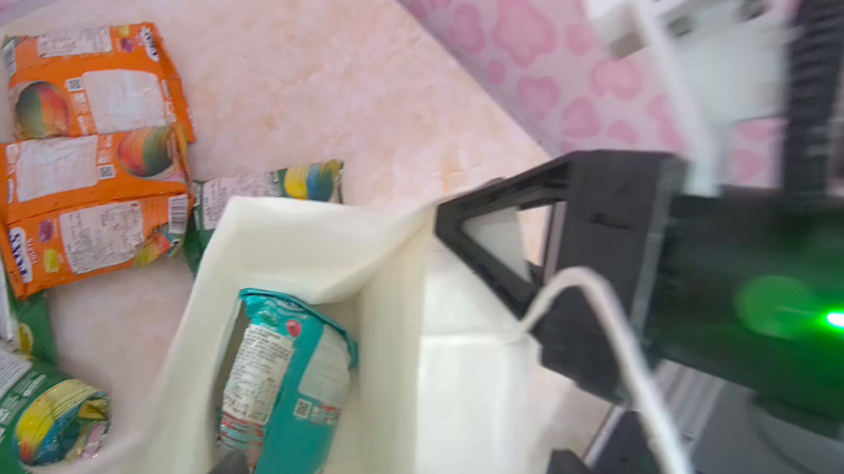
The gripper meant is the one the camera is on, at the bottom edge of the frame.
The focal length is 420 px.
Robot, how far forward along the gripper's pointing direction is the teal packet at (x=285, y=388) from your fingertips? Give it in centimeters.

15.5 cm

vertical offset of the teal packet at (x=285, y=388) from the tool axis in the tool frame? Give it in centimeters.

13.5 cm down

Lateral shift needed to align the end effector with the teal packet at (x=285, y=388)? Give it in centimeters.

7.9 cm left

